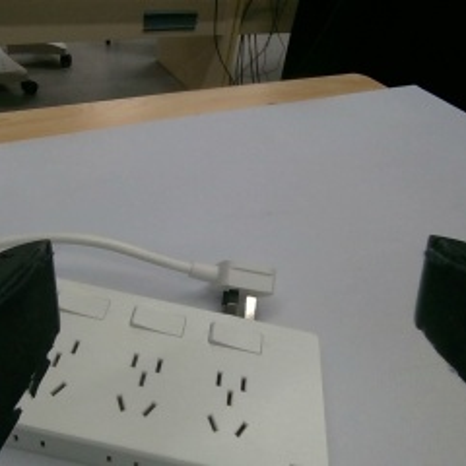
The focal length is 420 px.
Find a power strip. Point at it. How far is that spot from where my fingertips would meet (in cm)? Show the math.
Where the fingertips would meet: at (228, 261), depth ≈ 11.4 cm
Power strip: at (181, 385), depth ≈ 20.9 cm
Ahead = object depth − fingertip depth = 20.9 − 11.4 = 9.5 cm
Right of the fingertips ≈ -1.5 cm
Down from the fingertips ≈ 6.8 cm
Straight-line distance = √(ahead² + right² + down²) = √(9.5² + (-1.5)² + 6.8²) = 11.8 cm
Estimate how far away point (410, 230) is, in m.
0.37
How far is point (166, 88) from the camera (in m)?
1.98
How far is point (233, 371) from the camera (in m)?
0.22
